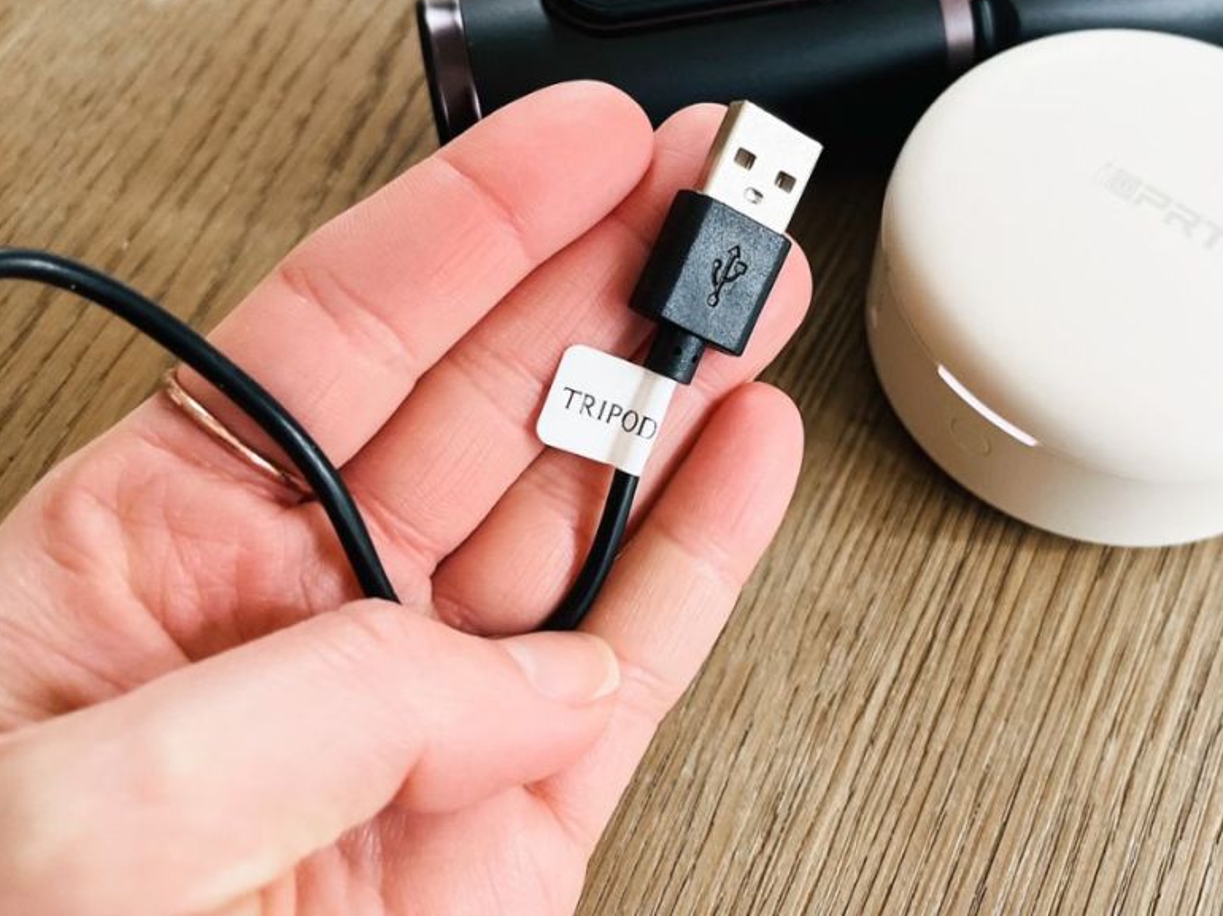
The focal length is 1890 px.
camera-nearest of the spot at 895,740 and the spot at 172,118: The spot at 895,740
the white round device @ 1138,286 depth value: 24.7 cm
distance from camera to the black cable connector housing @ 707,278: 23.8 cm
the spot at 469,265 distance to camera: 23.7 cm
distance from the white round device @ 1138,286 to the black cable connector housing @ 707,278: 5.7 cm
